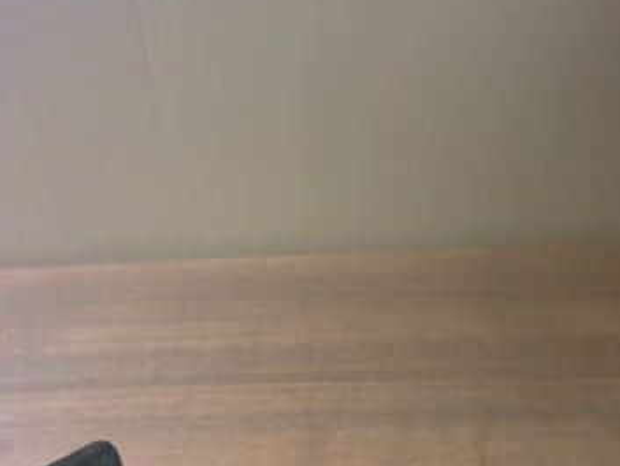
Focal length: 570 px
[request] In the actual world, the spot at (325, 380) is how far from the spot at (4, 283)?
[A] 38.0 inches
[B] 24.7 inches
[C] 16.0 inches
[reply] C
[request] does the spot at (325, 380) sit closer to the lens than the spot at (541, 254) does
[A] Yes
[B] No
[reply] A
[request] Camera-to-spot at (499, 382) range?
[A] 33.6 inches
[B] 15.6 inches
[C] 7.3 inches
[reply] B
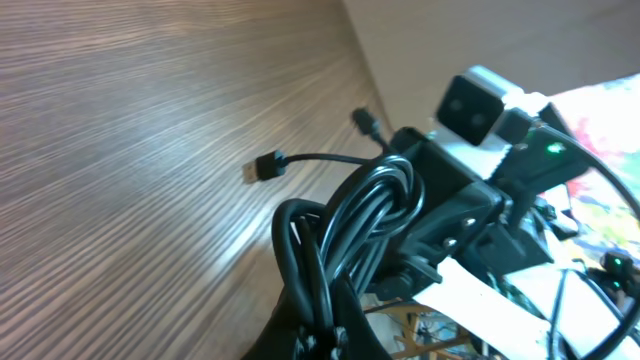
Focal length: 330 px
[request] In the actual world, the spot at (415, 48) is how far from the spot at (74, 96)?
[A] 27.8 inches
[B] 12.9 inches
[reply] A
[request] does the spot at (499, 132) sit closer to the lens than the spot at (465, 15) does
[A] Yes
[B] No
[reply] A
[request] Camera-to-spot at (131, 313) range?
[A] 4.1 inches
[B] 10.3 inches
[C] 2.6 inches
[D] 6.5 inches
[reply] B
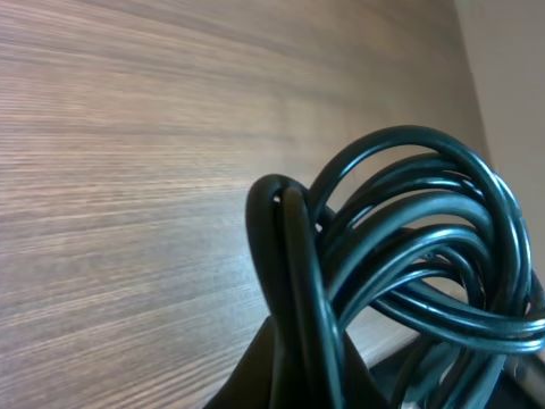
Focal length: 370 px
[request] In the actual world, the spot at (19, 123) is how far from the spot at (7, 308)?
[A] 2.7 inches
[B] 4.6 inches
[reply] B
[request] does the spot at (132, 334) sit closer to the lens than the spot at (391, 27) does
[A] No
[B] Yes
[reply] B
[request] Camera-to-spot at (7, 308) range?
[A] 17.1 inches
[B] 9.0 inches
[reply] B
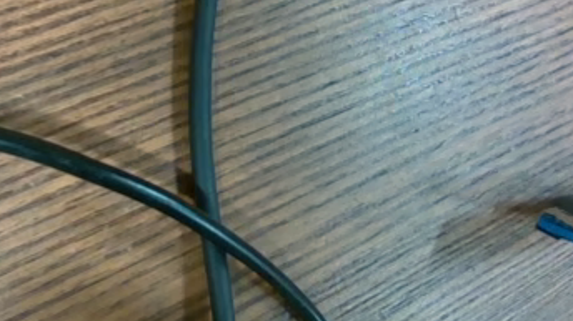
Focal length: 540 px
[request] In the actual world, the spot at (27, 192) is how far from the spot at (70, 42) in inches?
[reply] 1.0 inches.
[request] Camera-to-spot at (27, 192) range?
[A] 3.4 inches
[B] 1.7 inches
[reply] A
